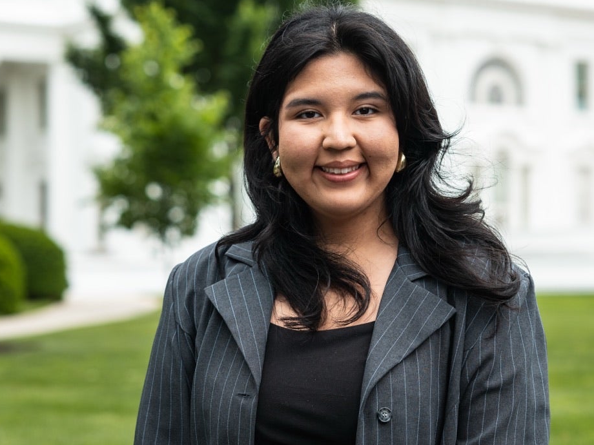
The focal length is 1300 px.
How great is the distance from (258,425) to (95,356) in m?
13.7

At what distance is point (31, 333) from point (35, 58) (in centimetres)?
2730

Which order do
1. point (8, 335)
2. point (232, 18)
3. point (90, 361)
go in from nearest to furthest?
point (90, 361)
point (8, 335)
point (232, 18)

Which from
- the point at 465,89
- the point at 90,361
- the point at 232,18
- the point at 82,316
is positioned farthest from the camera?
the point at 465,89

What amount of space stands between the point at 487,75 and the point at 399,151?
52.5 meters

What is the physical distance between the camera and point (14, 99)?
5157cm

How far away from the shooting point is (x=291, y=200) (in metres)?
2.67

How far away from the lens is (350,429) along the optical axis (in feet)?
7.86

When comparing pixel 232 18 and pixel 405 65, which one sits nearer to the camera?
pixel 405 65

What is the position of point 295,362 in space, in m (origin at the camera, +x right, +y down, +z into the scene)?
(0.00, 0.27, 2.47)

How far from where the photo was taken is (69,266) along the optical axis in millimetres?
35614

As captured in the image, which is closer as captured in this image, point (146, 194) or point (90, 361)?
point (90, 361)

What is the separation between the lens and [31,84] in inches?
2009

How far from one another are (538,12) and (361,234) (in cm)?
5310

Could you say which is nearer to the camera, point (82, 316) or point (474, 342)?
point (474, 342)

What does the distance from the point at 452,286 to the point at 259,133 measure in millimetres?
562

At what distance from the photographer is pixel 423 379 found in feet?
7.87

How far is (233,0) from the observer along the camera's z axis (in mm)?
32133

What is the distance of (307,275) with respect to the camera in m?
2.56

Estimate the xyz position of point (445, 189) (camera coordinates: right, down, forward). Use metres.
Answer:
(0.31, -0.07, 2.68)

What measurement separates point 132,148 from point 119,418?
16619 millimetres

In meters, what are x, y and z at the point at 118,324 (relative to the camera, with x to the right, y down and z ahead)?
(-3.15, 1.79, 23.03)

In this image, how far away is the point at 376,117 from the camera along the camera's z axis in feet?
8.28
